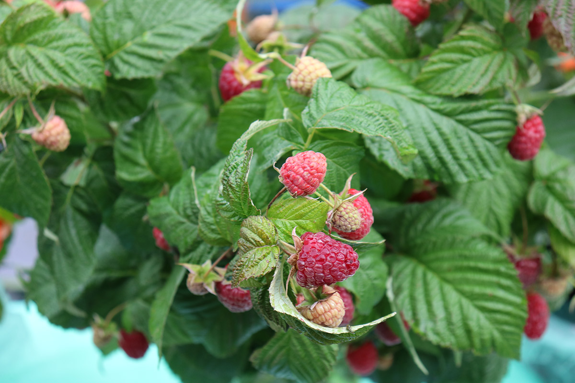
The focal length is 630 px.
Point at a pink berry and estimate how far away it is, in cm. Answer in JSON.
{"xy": [304, 173], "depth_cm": 22.4}
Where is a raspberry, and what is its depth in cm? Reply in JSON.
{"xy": [324, 261], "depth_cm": 21.3}
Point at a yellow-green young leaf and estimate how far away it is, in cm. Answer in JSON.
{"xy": [469, 63], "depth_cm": 31.4}
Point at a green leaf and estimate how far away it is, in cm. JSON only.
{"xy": [438, 127], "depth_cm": 30.8}
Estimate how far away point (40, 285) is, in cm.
36.8
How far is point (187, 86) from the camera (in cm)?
37.3
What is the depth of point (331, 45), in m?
0.330
